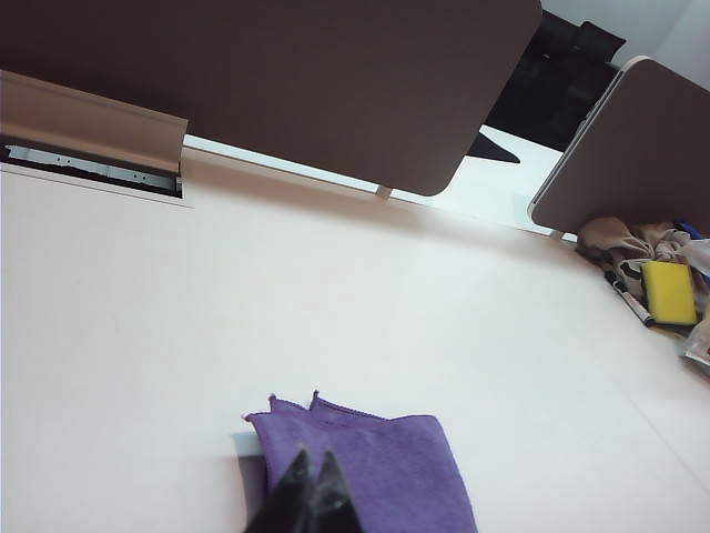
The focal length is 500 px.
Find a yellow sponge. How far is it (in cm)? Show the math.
Pixel: (667, 280)
Edge pixels: (665, 262), (673, 323)
Size in pixels = √((673 − 665)² + (323 − 262)²) = 62 px
Actual size ≈ 10.3 cm
Depth = focal length × actual size / size in pixels = 500 × 10.3 / 62 = 83.1 cm
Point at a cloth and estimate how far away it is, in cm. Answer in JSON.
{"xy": [397, 465], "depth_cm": 36.7}
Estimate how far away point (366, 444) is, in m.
0.375
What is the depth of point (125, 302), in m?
0.418
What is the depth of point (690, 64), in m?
4.844
